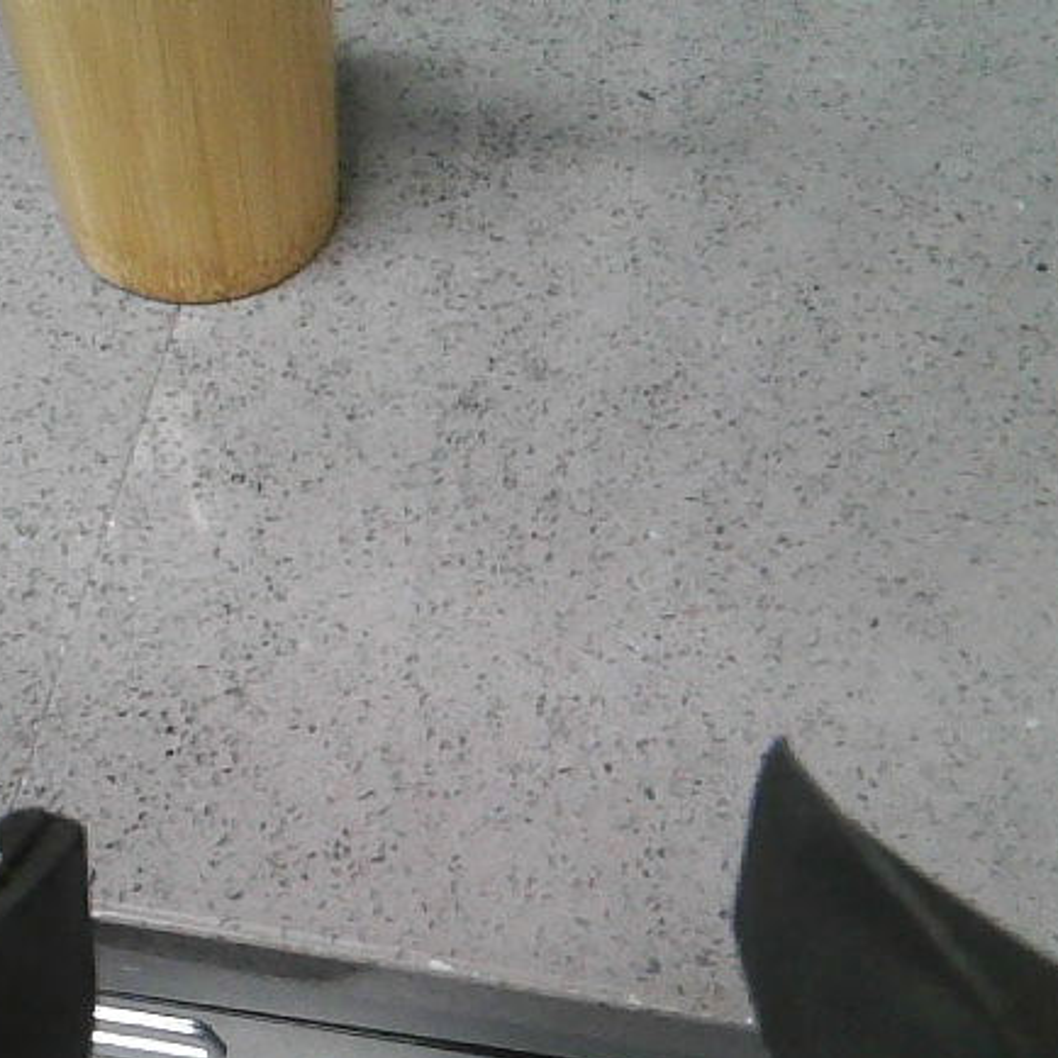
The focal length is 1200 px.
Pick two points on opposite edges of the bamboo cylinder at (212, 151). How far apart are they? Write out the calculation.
Real size ≈ 7.5 cm
Edge pixels: (45, 151), (335, 151)
Size in the image = 335 − 45 = 290 px
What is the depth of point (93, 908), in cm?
25.2
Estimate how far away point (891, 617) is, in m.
0.284
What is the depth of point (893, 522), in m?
0.297
